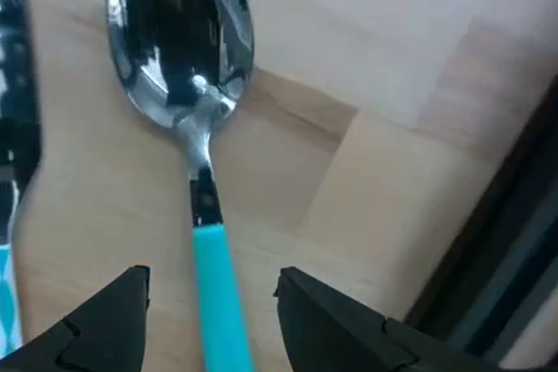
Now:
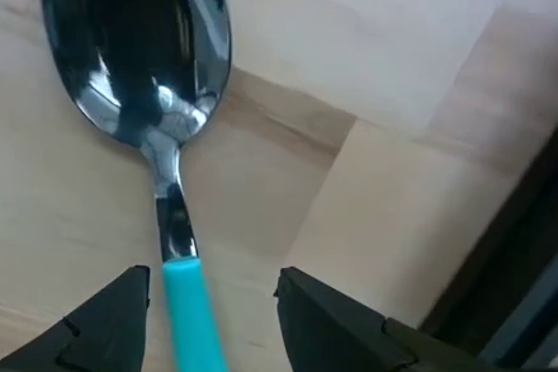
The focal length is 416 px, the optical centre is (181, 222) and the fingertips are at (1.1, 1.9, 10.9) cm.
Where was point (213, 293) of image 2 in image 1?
[236, 263]
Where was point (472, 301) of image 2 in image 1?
[458, 276]
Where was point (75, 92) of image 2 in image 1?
[125, 81]
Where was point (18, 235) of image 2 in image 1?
[71, 206]
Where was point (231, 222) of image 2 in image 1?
[252, 199]
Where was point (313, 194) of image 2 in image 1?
[321, 176]
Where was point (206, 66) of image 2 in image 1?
[233, 51]
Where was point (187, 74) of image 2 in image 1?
[214, 63]
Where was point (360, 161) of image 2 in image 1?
[361, 150]
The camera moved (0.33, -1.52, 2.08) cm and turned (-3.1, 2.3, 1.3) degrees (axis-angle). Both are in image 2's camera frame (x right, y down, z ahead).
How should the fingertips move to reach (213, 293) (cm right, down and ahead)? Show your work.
Same point in image 1: (236, 263)
Lens distortion: small
Without the rotation = (236, 263) rotated by (3.1, -2.3, -1.3) degrees = (220, 239)
Parallax in y = 239 - 293 = -54 px
Pixels from centre = 239 - 222 = 17 px
Depth = (focal length × move down - pixels from centre × move ahead) / parallax = (416 × (-1.52) - 17 × 2.08) / (-54) = (-632.32 - 35.36) / (-54) = -667.68 / (-54) = 12.4 cm
Right of the camera = (x - centre x) × depth / focal length = (213 - 181) × 12.4 / 416 = 1.0 cm
Down from the camera = (y - centre y) × depth / focal length = (293 - 222) × 12.4 / 416 = 2.1 cm
Offset = (right, down, depth) - fingertips = (1.0, 2.1, 12.4) - (1.1, 1.9, 10.9) = (-0.1, 0.2, 1.5) cm
Would the fingertips close on that exact spot? maybe
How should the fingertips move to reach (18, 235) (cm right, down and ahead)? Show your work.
Same point in image 1: (71, 206)
Lens distortion: small
Without the rotation = (71, 206) rotated by (3.1, -2.3, -1.3) degrees = (52, 186)
Parallax in y = 186 - 235 = -49 px
Pixels from centre = 186 - 222 = -36 px
Depth = (focal length × move down - pixels from centre × move ahead) / parallax = (416 × (-1.52) - (-36) × 2.08) / (-49) = (-632.32 - (-74.88)) / (-49) = -557.44 / (-49) = 11.4 cm
Right of the camera = (x - centre x) × depth / focal length = (18 - 181) × 11.4 / 416 = -4.5 cm
Down from the camera = (y - centre y) × depth / focal length = (235 - 222) × 11.4 / 416 = 0.4 cm
Offset = (right, down, depth) - fingertips = (-4.5, 0.4, 11.4) - (1.1, 1.9, 10.9) = (-5.6, -1.5, 0.5) cm
Would the fingertips close on that exact spot? no
